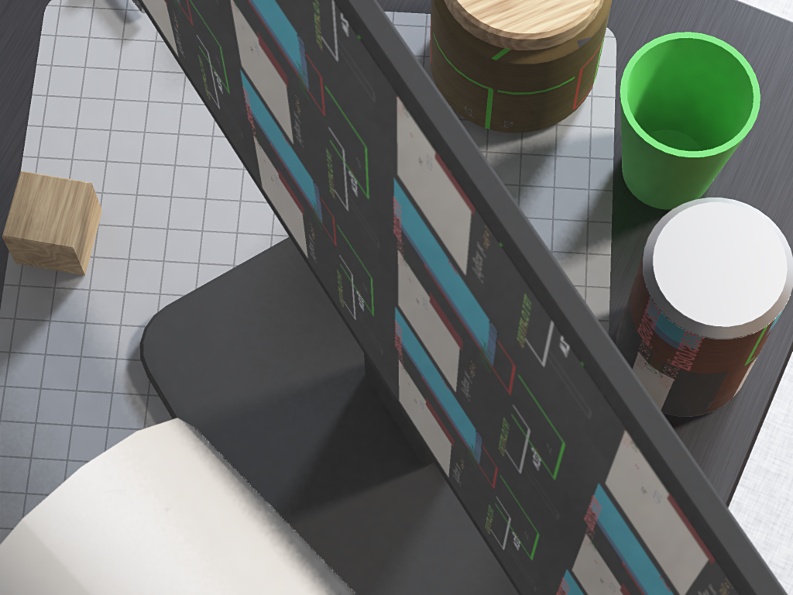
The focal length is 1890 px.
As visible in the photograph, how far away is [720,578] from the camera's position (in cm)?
49.3

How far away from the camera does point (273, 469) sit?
0.90 meters

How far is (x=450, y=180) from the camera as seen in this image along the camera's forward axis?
0.53m

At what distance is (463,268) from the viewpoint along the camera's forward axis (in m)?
0.57

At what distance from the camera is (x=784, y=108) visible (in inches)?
38.60

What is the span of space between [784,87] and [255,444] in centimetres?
33.3

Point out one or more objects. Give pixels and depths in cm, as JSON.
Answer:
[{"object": "can", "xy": [704, 303], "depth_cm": 81.2}]

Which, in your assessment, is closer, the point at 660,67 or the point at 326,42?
the point at 326,42

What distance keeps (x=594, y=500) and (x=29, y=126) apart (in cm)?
49.6

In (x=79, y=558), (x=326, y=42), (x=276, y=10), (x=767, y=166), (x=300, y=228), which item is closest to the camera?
(x=79, y=558)

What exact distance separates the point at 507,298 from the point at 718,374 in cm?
33.7

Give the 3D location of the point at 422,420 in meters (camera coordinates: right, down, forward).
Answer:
(0.011, 0.051, 0.778)

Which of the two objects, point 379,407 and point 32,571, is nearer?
point 32,571

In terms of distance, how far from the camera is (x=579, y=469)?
1.879 feet

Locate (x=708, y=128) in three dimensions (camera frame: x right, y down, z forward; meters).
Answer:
(0.157, -0.085, 0.952)

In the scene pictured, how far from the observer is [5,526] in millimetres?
903

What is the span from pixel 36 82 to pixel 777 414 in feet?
3.09

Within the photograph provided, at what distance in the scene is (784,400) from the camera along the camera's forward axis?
5.688 ft
